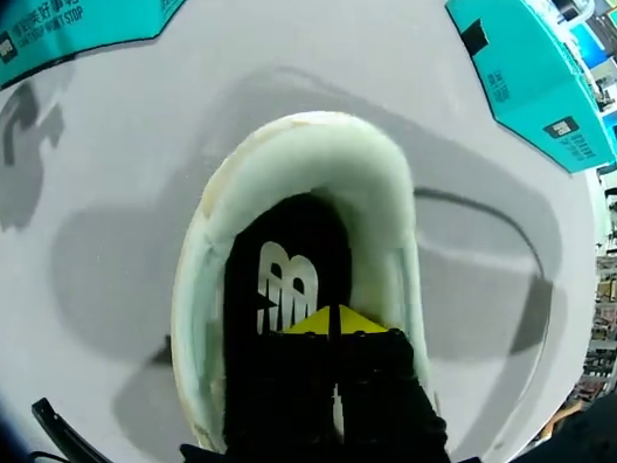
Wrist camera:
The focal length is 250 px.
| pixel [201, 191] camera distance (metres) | 0.147 |
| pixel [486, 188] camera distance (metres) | 0.206 |
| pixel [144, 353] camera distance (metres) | 0.125 |
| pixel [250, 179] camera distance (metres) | 0.075 |
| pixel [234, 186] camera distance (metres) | 0.074 |
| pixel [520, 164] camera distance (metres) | 0.234 |
